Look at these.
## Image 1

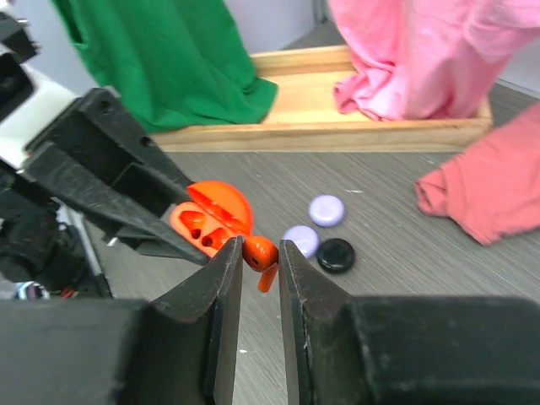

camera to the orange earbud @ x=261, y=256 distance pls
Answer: About 139 millimeters.
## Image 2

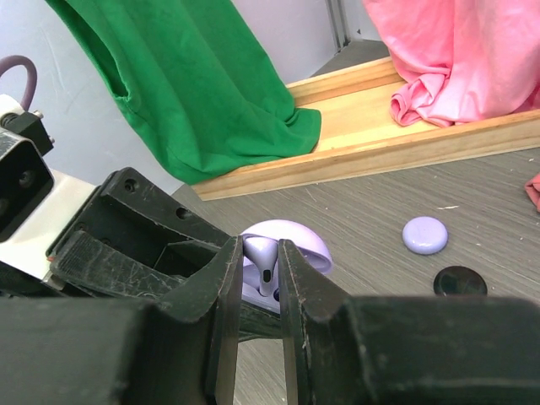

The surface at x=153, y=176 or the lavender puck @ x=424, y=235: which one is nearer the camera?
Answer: The lavender puck @ x=424, y=235.
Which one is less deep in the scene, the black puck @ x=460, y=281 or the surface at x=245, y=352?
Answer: The black puck @ x=460, y=281.
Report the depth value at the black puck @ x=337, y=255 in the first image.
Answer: About 417 millimeters.
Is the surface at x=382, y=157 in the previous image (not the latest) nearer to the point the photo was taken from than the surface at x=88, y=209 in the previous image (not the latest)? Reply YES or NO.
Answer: NO.
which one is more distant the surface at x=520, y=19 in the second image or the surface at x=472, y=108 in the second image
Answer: The surface at x=472, y=108 in the second image.
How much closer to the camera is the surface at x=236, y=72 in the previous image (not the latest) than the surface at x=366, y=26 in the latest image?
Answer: 109 millimeters.
